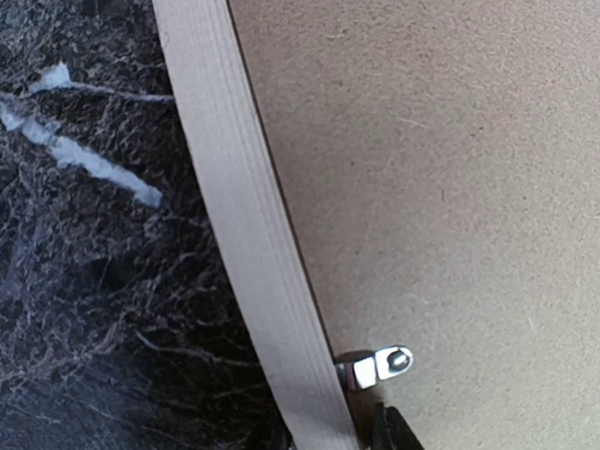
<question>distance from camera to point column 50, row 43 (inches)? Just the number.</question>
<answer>3.2</answer>
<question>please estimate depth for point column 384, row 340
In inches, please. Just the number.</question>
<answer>3.9</answer>
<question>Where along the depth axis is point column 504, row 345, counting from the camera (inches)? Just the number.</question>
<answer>4.1</answer>
